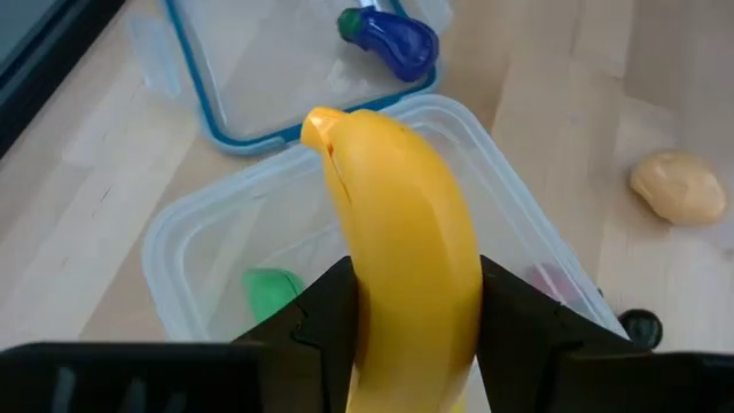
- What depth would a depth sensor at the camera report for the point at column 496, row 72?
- 11.3 in
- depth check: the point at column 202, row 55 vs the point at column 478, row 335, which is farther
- the point at column 202, row 55
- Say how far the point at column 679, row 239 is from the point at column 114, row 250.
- 14.6 in
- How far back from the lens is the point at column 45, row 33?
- 9.2 in
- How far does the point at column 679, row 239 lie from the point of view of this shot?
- 10.3 in
